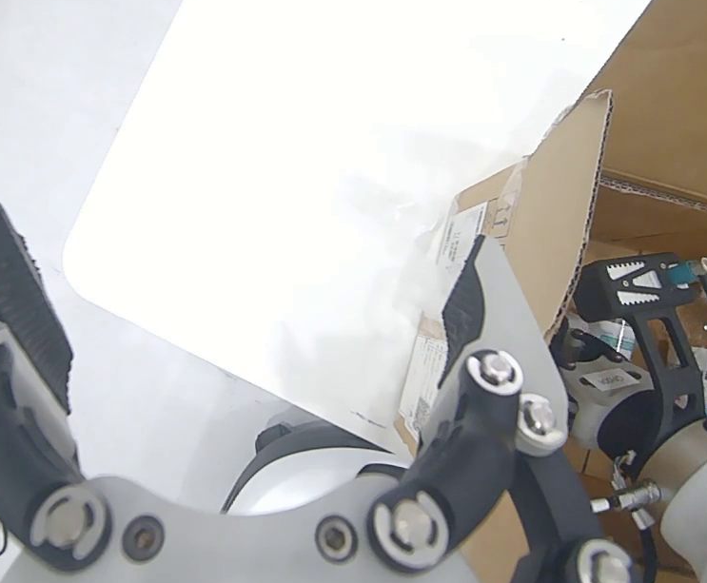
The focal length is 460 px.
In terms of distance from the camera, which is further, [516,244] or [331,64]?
[331,64]

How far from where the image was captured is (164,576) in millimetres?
61

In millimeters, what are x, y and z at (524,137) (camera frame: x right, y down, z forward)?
(173, -156, 487)

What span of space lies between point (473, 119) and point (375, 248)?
0.167 metres

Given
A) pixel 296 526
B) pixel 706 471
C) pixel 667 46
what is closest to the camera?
pixel 296 526

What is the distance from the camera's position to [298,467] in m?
0.801

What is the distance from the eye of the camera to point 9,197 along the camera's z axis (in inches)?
37.42

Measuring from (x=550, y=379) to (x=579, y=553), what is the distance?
0.096ft

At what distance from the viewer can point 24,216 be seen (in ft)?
3.144

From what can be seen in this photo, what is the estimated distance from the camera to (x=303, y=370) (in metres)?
0.471

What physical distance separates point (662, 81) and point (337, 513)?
296 mm

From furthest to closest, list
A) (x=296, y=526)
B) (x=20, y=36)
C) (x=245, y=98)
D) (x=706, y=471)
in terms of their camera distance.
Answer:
(x=20, y=36) → (x=245, y=98) → (x=706, y=471) → (x=296, y=526)

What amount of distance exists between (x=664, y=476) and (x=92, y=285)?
0.474 m

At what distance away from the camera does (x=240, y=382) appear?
1.030 m

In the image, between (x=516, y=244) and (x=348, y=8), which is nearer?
(x=516, y=244)

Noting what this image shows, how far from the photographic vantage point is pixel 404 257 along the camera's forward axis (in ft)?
1.567

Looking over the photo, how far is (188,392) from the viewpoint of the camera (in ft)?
3.334

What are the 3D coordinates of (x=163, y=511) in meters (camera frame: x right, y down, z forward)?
(-0.027, 0.032, 0.066)

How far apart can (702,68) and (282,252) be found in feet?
1.106

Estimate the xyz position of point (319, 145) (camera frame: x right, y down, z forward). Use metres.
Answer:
(-0.032, -0.150, 0.461)

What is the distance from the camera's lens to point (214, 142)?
0.445 m

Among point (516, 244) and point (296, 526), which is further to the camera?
point (516, 244)

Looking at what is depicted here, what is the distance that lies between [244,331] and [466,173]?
27.5 centimetres
